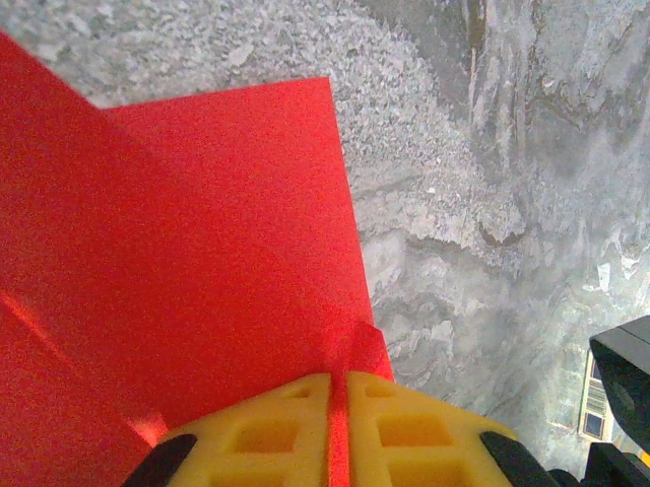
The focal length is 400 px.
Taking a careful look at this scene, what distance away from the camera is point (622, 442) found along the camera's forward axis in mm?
252

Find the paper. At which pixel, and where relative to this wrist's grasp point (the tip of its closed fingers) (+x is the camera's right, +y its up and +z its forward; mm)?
[184, 255], offset (-26, 33, -26)

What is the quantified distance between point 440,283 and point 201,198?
84mm

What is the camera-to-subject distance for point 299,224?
8.2 cm

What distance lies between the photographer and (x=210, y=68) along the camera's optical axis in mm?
69

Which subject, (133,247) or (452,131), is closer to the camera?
(133,247)

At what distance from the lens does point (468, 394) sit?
150 mm

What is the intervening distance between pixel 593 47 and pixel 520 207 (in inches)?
4.19

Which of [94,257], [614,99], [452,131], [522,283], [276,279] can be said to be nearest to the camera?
[94,257]

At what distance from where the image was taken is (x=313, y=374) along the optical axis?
87 millimetres

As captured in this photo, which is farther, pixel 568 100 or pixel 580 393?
pixel 580 393

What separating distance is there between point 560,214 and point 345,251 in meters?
0.148

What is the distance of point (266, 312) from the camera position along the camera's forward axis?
79mm

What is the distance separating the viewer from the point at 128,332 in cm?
6.2

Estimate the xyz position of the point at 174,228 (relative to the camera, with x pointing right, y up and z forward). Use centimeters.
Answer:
(-2.5, 0.3, 6.5)

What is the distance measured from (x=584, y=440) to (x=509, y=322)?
0.611ft

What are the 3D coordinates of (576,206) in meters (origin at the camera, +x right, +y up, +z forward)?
(0.130, 0.020, 0.208)

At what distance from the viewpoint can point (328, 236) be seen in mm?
88
